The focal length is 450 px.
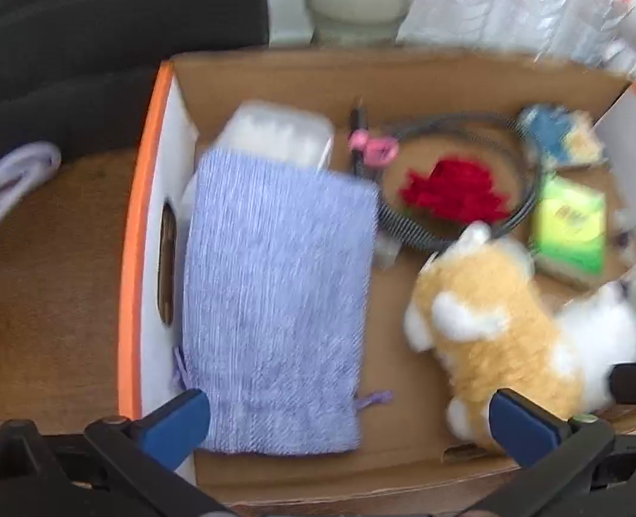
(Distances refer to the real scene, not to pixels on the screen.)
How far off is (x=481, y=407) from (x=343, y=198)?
0.395ft

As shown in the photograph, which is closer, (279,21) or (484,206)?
(484,206)

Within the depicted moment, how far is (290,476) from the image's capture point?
0.201 m

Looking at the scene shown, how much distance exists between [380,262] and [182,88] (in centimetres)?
15.7

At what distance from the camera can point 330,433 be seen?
0.198 m

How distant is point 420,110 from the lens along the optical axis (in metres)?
0.287

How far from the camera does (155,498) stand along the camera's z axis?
2.48 inches

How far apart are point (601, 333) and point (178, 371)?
0.205 meters

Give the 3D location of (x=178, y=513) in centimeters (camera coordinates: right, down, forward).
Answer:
(-2.3, 4.0, 6.0)

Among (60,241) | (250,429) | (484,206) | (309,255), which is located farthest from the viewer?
(60,241)

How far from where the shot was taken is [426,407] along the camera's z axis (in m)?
0.217

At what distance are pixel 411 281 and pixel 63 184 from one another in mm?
249

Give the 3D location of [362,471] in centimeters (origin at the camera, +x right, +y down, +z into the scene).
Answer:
(2.1, 10.4, 20.1)

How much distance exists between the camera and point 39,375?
22.1 cm

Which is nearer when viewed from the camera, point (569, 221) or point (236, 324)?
point (236, 324)

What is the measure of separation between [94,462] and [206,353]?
0.118 meters

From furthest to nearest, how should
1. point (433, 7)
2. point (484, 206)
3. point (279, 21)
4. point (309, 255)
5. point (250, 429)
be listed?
point (279, 21) > point (433, 7) > point (484, 206) > point (309, 255) > point (250, 429)

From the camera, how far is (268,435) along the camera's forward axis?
0.191 m

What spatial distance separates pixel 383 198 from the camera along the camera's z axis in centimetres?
25.3

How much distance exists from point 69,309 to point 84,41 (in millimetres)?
161

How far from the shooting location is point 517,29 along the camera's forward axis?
0.296 m

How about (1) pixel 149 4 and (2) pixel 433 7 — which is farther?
(2) pixel 433 7

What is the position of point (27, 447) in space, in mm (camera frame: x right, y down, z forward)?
(-62, 38, 73)
